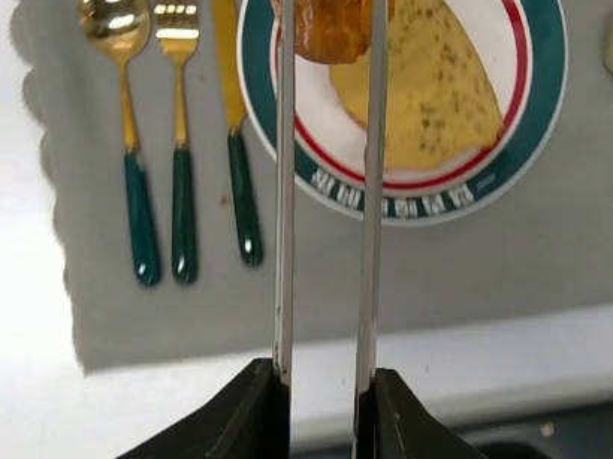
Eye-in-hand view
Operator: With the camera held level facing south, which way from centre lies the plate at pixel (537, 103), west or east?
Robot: west
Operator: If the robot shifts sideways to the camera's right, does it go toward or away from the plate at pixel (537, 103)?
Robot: toward
